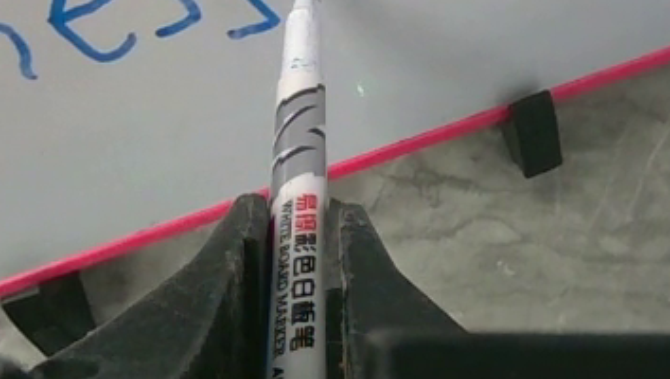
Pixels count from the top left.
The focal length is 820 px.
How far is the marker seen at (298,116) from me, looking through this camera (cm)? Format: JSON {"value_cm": 15.4}
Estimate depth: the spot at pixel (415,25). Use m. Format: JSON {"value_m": 0.209}
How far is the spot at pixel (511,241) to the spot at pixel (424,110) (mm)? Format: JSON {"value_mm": 66}
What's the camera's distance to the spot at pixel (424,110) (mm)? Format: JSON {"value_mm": 233}
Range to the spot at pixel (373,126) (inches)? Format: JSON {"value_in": 9.2}
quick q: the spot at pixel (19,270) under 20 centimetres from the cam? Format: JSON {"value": false}
